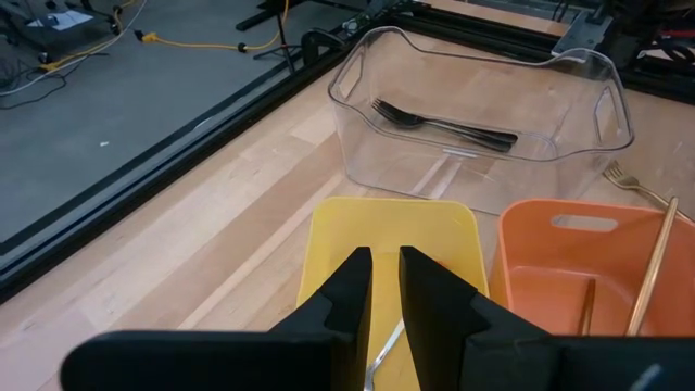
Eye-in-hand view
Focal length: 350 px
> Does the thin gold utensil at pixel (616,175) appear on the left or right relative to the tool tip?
right
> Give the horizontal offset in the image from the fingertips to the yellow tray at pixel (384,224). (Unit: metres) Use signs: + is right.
+0.019
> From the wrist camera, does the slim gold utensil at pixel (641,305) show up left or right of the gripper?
right
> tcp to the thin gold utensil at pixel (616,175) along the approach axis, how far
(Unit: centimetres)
27.2
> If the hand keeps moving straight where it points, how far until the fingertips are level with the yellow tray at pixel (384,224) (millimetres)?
182
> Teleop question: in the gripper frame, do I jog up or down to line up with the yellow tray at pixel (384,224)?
down
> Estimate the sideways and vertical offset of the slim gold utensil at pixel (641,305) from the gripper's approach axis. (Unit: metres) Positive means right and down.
+0.181, +0.089
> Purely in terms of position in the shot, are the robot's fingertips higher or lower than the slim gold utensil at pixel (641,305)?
higher
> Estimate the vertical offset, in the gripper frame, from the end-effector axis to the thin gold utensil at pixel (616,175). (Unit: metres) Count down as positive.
+0.050
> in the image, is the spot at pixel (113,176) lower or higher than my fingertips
higher
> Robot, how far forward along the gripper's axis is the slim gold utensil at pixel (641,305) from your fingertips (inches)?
3.8
